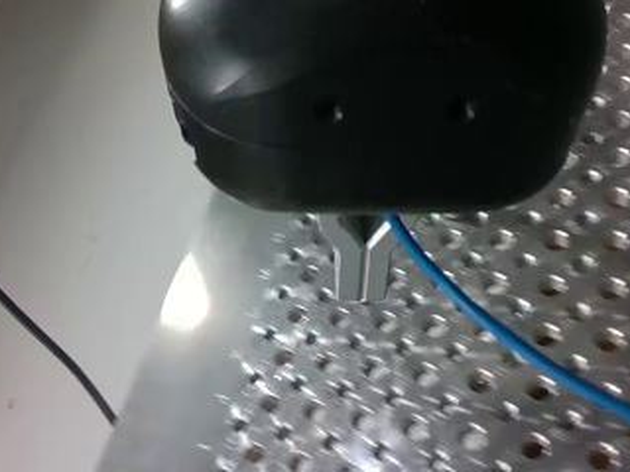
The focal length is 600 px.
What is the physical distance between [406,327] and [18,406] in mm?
1131

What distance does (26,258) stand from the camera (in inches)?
58.08

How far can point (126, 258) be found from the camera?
1.379 metres

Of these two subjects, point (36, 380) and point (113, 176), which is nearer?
point (36, 380)

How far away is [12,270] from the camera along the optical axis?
4.801 ft

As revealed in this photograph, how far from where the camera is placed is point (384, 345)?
239mm

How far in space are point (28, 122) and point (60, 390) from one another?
3.373 ft

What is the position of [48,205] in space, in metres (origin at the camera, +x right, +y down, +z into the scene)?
(-0.698, -0.080, 1.572)

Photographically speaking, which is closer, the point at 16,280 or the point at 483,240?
the point at 483,240

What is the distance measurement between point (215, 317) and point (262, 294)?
0.025 m

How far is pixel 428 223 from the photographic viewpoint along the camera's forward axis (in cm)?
26.0

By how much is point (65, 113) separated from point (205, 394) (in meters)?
1.747

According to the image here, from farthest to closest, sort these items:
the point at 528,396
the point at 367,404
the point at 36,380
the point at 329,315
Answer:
the point at 36,380, the point at 329,315, the point at 367,404, the point at 528,396

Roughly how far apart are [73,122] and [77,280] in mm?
592

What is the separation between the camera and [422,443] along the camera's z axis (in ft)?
0.693

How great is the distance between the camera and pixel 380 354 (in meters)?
0.237

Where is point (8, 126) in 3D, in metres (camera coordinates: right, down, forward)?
(-0.949, -0.338, 1.871)

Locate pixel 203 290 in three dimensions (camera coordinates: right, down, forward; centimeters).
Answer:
(-5.4, 2.6, 28.9)

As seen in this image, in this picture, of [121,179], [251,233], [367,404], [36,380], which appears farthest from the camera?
[121,179]

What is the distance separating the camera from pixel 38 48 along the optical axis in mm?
2086

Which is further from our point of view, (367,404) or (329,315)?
(329,315)

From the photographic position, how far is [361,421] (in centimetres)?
22.4

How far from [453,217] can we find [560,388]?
0.275ft
